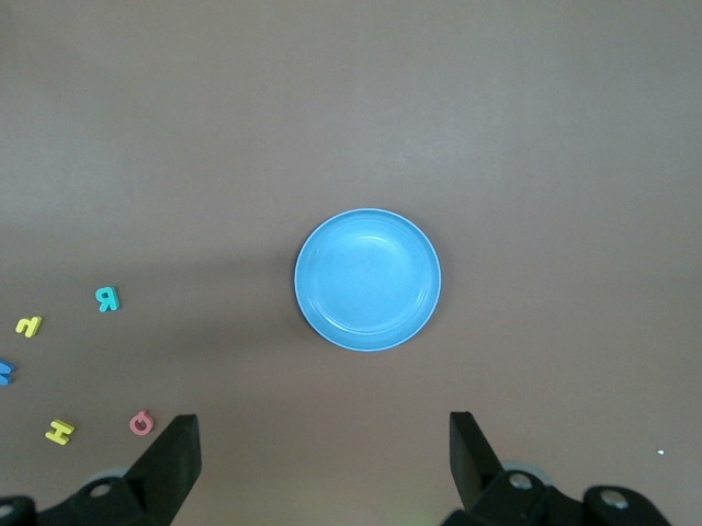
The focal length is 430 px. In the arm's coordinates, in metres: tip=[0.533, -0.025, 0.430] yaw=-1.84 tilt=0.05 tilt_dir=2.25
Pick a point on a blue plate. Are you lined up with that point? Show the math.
Blue plate: pixel (366, 271)
Where the gripper would land: (352, 258)
Offset right in the image ~ 0.021 m
Offset up in the image ~ -0.018 m
Image right, in the arm's axes = (cos(yaw), sin(yaw)) = (cos(-1.84), sin(-1.84)) = (-0.266, -0.964)
Image up, in the arm's axes = (-sin(yaw), cos(yaw)) = (0.964, -0.266)
Move = offset right * image right + offset up * image up = 0.021 * (-0.266, -0.964) + (-0.018) * (0.964, -0.266) = (-0.023, -0.015) m
Target = tip + move = (0.533, -0.025) + (-0.023, -0.015) = (0.510, -0.040) m
Distance to move = sqrt((-0.023)**2 + (-0.015)**2) = 0.027 m
Lined up (within 0.02 m)? 0.027 >= 0.02, so no
